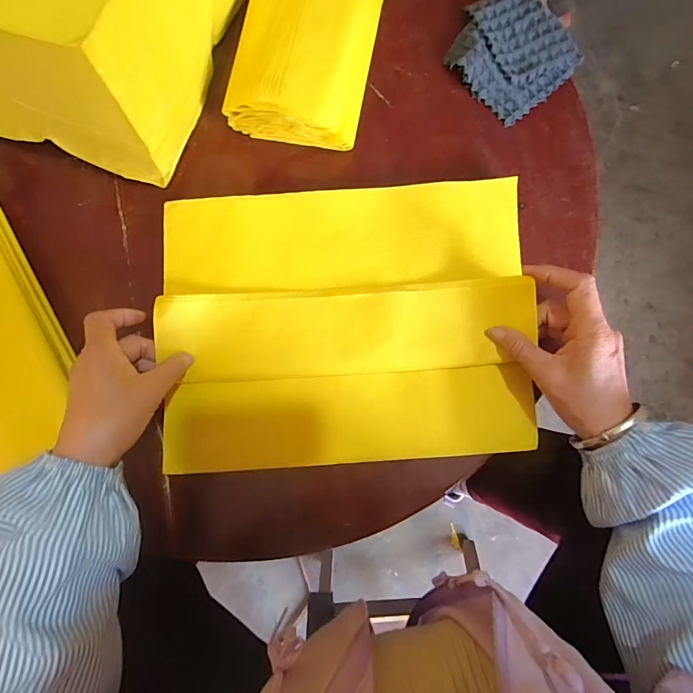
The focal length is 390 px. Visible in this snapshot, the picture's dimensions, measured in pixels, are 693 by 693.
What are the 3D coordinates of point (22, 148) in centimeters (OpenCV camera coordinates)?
(-36.4, -22.3, 42.4)

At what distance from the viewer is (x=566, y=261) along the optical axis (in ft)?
1.34

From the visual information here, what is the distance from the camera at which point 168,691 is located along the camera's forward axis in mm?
426

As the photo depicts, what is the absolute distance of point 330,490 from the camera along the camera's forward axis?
0.39m

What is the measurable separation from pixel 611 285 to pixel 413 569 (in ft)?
2.77

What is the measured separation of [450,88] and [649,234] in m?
0.82

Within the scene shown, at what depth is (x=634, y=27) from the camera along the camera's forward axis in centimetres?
104.3

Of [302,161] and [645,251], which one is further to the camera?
[645,251]

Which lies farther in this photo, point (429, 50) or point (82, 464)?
point (429, 50)

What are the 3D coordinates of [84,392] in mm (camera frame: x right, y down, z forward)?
(-195, 34, 287)

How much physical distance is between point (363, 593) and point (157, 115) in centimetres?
92.7

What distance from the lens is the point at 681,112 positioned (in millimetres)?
995

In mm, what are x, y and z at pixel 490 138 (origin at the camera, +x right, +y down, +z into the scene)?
(157, -227, 426)

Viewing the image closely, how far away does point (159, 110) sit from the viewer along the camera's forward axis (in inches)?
13.26

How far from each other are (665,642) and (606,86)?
1.30 meters

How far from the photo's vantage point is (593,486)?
1.096 ft

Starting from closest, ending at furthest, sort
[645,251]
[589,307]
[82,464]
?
1. [82,464]
2. [589,307]
3. [645,251]

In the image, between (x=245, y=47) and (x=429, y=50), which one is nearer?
(x=245, y=47)

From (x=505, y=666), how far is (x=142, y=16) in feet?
1.61

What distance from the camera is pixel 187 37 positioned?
33.9 centimetres

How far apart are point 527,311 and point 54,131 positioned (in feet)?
1.58

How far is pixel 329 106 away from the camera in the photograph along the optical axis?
1.207ft

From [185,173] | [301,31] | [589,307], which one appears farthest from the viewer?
[185,173]
